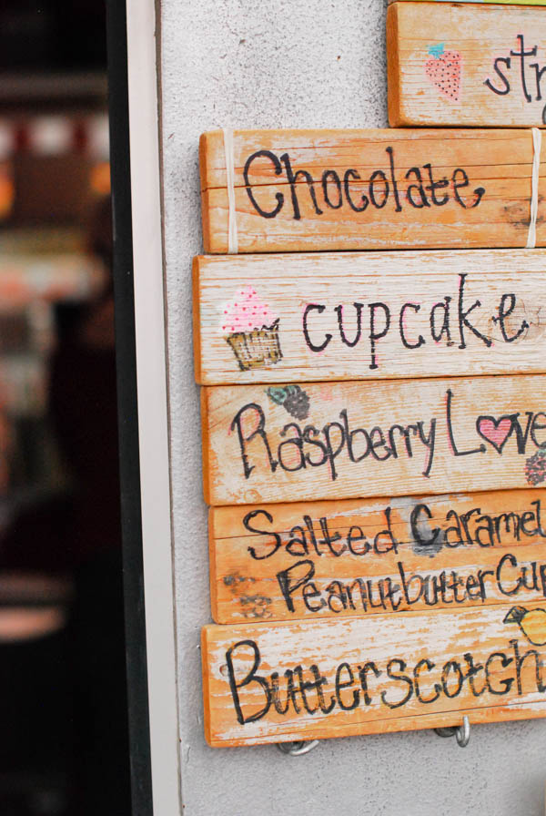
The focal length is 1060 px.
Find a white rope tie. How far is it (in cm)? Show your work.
Position in the image: (231, 193)
Edge pixels: (228, 253), (231, 130)
Apparent span = √((231 - 228)² + (253 - 130)²) = 123 px
Physical span ≈ 9.2 cm
Distance = focal length · physical span / apparent span = 1060 · 9.2 / 123 = 79.3 cm
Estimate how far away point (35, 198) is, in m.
0.988
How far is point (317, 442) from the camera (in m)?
0.810
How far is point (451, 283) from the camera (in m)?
0.816
